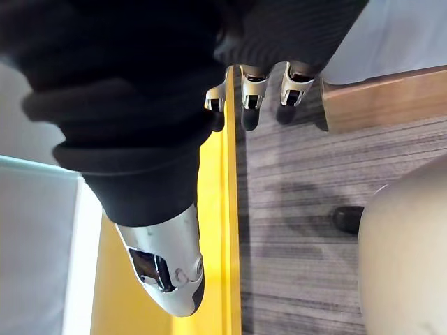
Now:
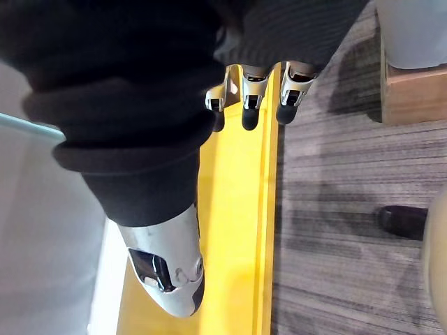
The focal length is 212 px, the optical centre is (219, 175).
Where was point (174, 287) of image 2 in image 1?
on the gripper
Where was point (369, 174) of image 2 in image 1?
[322, 179]
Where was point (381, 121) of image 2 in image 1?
[328, 129]
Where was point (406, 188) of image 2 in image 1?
[355, 189]
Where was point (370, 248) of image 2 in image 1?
[330, 248]
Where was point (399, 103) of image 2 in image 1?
[338, 114]
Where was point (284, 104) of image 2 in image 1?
on the gripper
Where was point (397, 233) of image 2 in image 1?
[351, 232]
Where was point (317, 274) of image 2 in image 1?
[285, 279]
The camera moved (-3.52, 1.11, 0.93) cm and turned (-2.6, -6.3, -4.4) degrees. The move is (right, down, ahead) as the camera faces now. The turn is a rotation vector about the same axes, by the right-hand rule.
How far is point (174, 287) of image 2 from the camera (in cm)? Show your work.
In image 1: it moves with the camera, so can't triangulate
Estimated depth ≈ 6.5 cm
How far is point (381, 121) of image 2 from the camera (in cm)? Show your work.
In image 1: (328, 129)
Lens distortion: small
Without the rotation = (328, 129) rotated by (2.6, 6.3, 4.4) degrees = (365, 125)
Shift in x = 365 - 381 = -16 px
Pixels from centre = 365 - 219 = 146 px
Depth = (focal length × move right - pixels from centre × move ahead) / shift = (212 × (-3.52) - 146 × 0.93) / (-16) = (-746.24 - 135.78) / (-16) = -882.02 / (-16) = 55.1 cm
